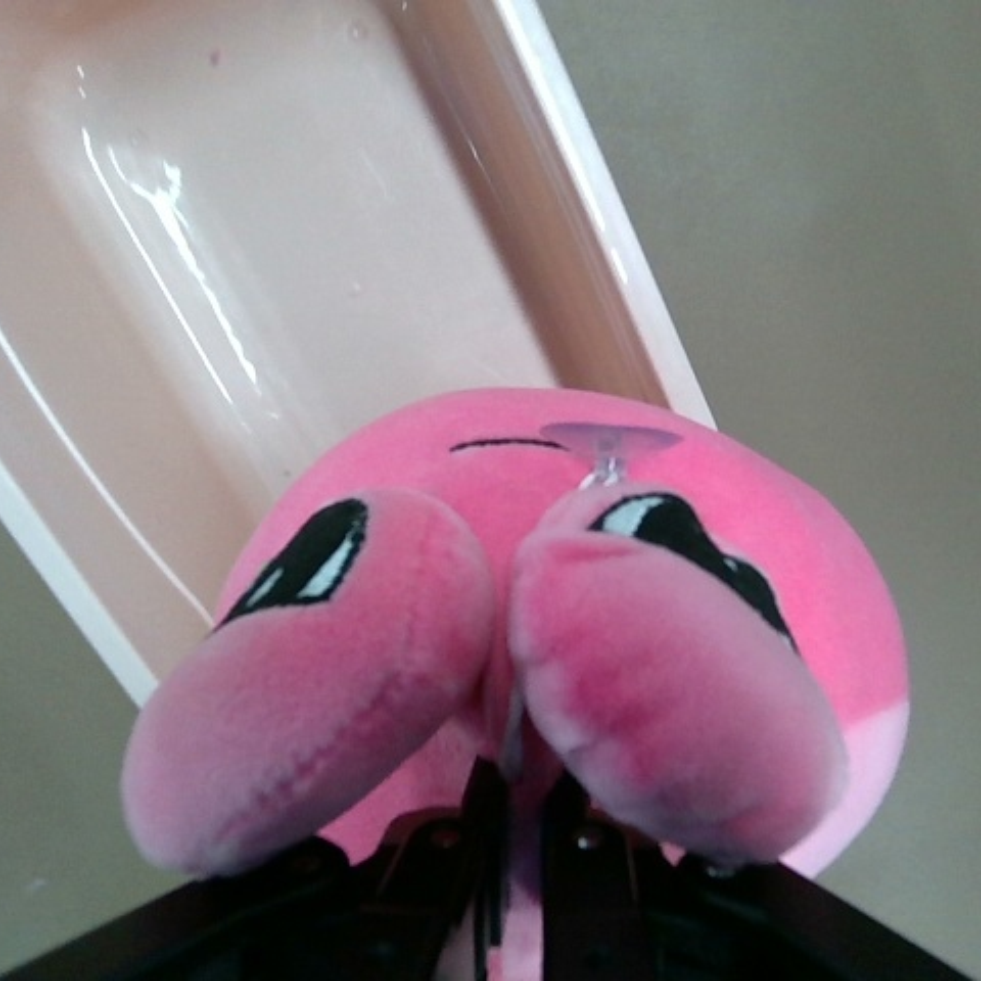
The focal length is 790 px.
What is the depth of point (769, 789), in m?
0.10
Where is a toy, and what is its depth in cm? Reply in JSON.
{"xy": [677, 632], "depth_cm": 10.6}
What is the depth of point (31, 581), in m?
0.41
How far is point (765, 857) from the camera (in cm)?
10.2
